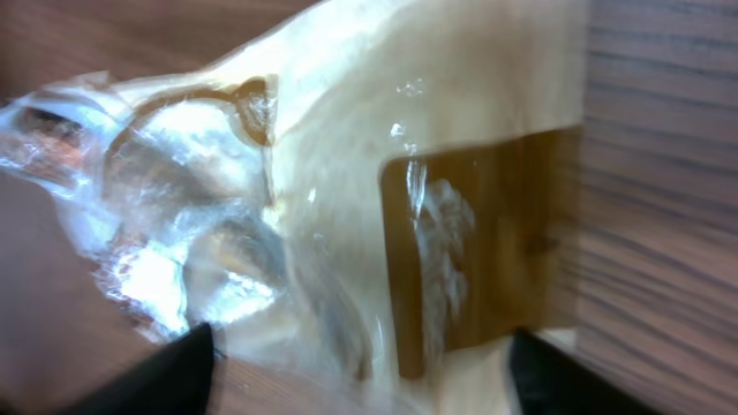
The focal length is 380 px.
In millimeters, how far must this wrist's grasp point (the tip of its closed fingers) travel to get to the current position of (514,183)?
61

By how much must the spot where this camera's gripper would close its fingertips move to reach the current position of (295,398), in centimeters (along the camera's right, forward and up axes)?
(-3.5, 9.5, -6.3)

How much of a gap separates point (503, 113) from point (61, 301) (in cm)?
30.7

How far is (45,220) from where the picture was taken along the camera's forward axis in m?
0.236

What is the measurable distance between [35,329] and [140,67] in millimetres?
248

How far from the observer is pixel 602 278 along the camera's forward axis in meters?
0.118

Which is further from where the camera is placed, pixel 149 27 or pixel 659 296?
pixel 149 27

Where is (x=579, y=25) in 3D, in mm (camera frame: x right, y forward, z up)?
(59, 102, 50)

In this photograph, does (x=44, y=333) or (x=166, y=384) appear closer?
(x=166, y=384)

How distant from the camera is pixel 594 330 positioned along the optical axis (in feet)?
0.404

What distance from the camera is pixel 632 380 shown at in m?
0.123

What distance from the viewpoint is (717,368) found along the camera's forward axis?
112 millimetres

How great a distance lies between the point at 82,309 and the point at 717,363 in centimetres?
32.8

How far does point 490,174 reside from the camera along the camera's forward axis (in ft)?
0.342

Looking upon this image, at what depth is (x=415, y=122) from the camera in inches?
4.07

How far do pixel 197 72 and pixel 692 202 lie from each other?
17.8cm

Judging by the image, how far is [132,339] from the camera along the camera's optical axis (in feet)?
0.773

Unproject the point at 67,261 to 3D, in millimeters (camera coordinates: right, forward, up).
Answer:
(-193, 239, -36)

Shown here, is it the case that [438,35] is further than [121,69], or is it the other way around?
[121,69]

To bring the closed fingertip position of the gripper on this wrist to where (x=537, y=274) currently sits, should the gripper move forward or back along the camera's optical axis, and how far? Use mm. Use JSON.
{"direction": "forward", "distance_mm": 23}

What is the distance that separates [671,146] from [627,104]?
0.016 m

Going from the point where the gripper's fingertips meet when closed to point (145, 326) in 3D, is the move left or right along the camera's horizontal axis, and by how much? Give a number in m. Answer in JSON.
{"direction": "left", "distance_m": 0.133}

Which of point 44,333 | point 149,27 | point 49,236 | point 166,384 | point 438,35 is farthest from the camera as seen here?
point 44,333

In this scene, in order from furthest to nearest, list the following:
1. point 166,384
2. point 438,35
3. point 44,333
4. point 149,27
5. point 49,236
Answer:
point 44,333
point 49,236
point 149,27
point 438,35
point 166,384

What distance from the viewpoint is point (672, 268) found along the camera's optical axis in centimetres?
10.9

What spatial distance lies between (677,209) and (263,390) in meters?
0.196

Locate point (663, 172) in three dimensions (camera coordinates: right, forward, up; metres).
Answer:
(0.084, 0.104, 0.009)
